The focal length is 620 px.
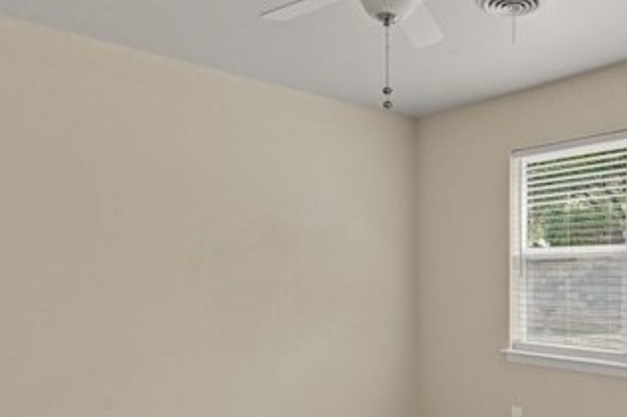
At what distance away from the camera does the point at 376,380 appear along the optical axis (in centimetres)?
420

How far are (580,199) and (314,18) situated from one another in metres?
1.80

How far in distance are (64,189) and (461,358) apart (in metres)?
2.55

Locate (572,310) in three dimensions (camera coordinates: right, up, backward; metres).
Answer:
(1.52, -0.60, -3.42)

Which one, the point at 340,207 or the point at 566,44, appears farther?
the point at 340,207

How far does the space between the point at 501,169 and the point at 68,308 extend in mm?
2530

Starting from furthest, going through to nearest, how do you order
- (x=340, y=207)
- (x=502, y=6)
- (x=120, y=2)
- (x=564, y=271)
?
(x=340, y=207) → (x=564, y=271) → (x=120, y=2) → (x=502, y=6)

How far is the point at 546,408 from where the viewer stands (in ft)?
11.3

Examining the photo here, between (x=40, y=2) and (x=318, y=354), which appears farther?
(x=318, y=354)

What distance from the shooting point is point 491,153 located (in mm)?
3929

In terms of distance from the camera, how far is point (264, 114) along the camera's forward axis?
3843 millimetres

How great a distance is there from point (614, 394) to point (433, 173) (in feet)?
6.40

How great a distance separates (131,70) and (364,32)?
1.21 m

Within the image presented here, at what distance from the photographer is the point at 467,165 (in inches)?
161

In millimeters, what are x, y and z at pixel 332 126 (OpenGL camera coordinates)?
(143, 524, -4128)

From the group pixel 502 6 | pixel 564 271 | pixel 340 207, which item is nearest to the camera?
pixel 502 6

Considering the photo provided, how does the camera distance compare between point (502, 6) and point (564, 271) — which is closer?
point (502, 6)

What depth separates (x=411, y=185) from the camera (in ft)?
14.7

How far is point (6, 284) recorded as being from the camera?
3011 millimetres

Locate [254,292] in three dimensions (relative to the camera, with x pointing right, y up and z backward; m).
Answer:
(-0.32, -0.50, -3.73)

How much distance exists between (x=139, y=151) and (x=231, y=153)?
19.8 inches

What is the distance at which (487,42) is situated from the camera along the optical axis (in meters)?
3.00

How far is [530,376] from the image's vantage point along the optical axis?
3565 millimetres
